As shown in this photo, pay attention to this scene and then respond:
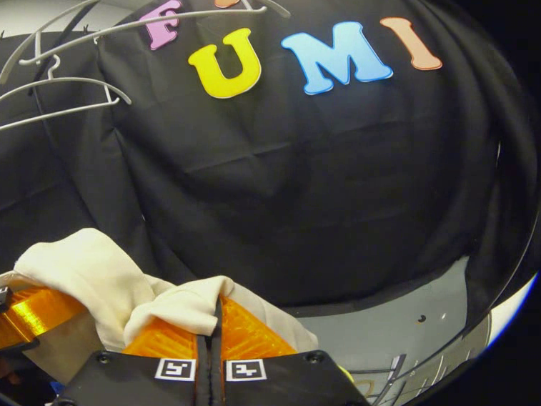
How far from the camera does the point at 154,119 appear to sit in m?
0.87

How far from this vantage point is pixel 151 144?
35.62 inches

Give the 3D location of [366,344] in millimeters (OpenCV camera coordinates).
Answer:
(488, 692, 778)

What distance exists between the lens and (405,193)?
80.7 cm

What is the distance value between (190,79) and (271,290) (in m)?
1.15

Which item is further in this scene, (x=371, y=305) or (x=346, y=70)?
(x=371, y=305)

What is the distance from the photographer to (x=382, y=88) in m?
0.66

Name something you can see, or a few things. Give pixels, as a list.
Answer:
- garment (93,272)

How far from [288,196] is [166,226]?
0.61 metres

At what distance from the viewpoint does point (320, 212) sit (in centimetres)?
89.0

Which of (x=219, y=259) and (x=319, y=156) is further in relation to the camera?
(x=219, y=259)

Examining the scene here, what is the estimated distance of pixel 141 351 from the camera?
0.222 feet

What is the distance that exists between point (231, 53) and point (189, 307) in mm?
946

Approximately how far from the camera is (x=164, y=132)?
0.88 meters

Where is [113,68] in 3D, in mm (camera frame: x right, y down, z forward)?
(-754, -820, 790)

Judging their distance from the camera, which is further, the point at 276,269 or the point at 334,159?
the point at 276,269

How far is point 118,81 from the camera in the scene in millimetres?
818

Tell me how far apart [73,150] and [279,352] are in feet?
3.76
